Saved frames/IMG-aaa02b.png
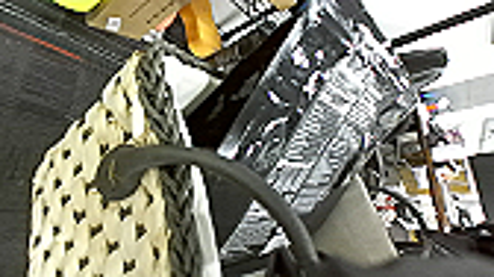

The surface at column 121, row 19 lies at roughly 26.0 in from the camera.
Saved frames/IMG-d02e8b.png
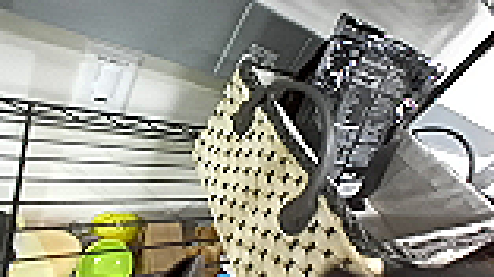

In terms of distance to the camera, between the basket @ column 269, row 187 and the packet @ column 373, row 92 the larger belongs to the packet.
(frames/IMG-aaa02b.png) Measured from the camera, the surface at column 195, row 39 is 35.3 in away.
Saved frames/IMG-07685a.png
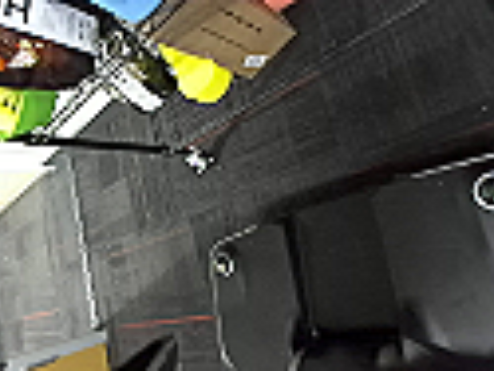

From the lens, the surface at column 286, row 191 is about 40.9 in away.
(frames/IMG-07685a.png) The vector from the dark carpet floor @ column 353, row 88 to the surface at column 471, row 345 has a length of 25.1 in.
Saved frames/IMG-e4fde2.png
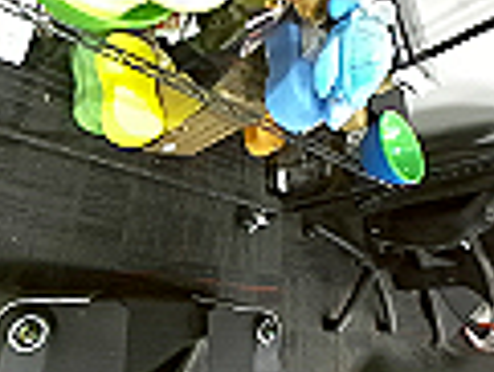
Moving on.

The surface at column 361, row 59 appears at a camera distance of 22.2 in.
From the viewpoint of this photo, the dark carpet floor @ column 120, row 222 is 40.8 in away.
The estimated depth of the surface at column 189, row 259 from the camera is 45.6 in.
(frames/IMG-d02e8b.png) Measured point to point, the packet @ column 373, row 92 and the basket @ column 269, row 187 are 9.4 in apart.
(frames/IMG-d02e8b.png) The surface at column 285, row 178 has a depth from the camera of 11.7 in.
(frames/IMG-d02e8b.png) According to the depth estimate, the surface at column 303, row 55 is 20.4 in from the camera.
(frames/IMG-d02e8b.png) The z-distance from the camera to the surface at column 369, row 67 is 15.9 in.
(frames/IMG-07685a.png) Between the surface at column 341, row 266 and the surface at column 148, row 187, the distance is 39.8 in.
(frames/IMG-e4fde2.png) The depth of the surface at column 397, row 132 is 31.4 in.
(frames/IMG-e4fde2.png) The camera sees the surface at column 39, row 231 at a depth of 35.2 in.
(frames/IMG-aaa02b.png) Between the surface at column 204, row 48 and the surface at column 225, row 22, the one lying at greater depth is the surface at column 225, row 22.
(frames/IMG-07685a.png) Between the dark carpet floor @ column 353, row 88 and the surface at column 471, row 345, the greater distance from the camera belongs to the dark carpet floor @ column 353, row 88.
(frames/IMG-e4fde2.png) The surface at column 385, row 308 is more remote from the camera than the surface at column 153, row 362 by 34.5 in.
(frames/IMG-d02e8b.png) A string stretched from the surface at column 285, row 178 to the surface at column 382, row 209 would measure 14.8 in.
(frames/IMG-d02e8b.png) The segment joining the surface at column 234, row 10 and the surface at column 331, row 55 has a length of 6.2 in.
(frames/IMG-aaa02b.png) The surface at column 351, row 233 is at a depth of 14.9 in.
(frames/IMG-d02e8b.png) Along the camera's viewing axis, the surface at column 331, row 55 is 14.4 in out.
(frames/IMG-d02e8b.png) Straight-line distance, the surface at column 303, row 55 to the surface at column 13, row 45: 17.4 in.
